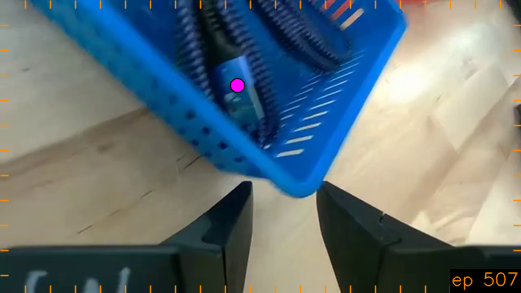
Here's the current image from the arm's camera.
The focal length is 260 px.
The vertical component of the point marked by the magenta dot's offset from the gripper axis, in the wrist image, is 44mm up.
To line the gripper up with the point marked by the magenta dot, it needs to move 19mm to the left.
